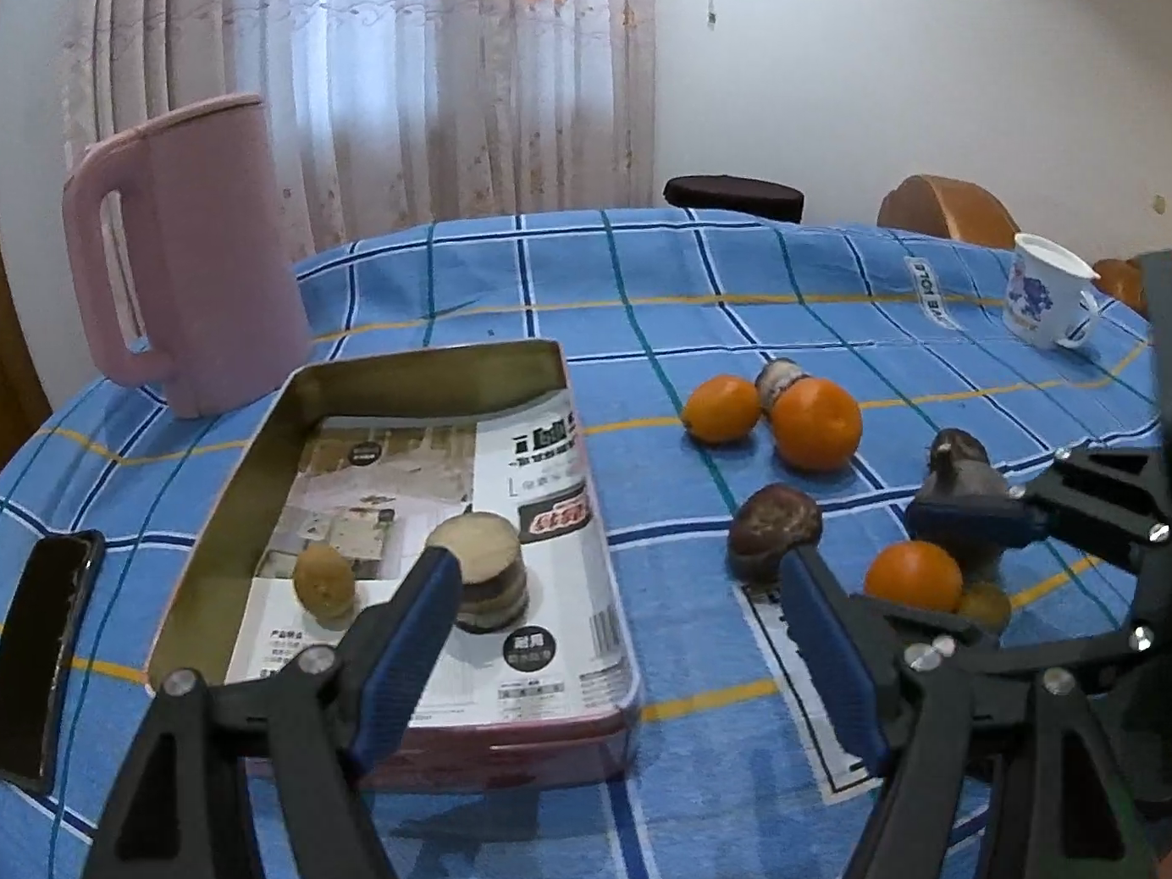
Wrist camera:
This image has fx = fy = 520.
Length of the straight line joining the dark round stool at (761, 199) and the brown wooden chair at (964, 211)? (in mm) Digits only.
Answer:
901
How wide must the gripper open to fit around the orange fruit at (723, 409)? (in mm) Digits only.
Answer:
41
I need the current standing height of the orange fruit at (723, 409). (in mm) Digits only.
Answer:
28
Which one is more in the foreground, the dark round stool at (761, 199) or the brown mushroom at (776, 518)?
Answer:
brown mushroom
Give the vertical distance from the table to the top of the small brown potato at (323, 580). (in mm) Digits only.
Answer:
26
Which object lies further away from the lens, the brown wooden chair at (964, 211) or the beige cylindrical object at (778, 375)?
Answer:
brown wooden chair
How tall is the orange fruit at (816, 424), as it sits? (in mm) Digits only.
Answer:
38
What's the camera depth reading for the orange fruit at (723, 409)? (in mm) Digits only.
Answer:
254
